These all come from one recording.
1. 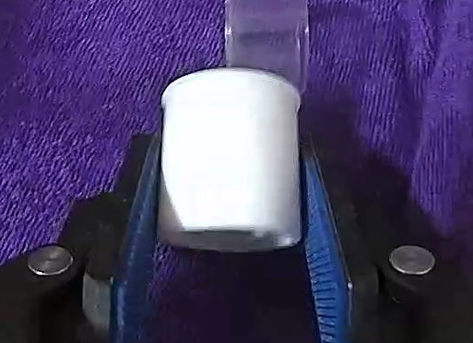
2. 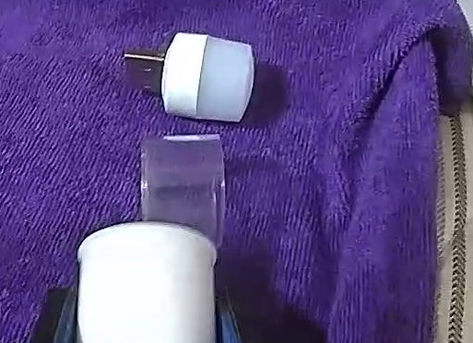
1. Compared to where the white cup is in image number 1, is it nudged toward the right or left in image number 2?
left
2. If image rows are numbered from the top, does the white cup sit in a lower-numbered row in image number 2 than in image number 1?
no
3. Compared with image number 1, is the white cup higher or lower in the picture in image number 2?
lower
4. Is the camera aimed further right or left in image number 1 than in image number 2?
left
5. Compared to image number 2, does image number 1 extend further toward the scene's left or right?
left
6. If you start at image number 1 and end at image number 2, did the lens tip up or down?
up
